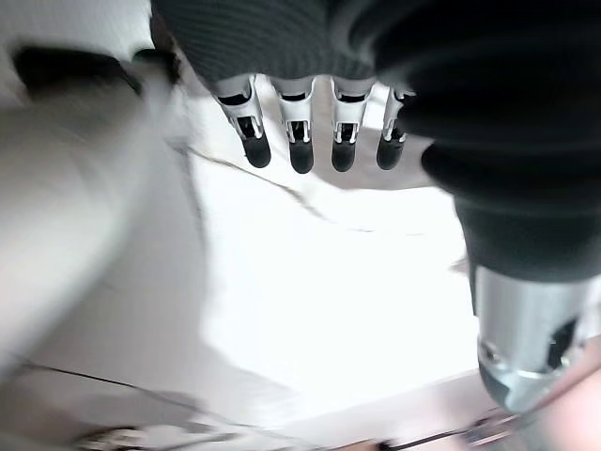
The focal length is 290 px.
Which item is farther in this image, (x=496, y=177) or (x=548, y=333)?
(x=548, y=333)

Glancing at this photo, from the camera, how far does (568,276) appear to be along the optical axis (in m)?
0.07

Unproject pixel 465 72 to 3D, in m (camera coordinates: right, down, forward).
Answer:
(0.027, -0.029, 0.050)

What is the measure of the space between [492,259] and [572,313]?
2.5cm

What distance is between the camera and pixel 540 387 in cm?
10.3

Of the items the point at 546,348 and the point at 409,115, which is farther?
the point at 546,348

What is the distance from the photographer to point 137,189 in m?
0.22

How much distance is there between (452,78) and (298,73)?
0.115ft

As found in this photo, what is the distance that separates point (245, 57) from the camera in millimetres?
70

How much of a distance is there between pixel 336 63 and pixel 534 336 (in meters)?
0.09

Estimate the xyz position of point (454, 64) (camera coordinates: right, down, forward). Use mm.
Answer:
(25, -30, 50)

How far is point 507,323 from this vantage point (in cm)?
8.9

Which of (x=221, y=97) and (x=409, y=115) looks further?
(x=221, y=97)

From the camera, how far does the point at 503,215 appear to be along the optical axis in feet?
0.21

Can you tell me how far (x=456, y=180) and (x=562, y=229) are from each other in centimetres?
2.5

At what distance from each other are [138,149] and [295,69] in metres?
0.18

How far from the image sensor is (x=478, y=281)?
0.09 metres

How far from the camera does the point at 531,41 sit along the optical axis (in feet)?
0.14

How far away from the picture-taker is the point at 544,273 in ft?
0.24

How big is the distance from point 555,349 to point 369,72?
95 millimetres

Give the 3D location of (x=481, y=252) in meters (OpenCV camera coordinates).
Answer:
(0.047, 0.003, 0.080)
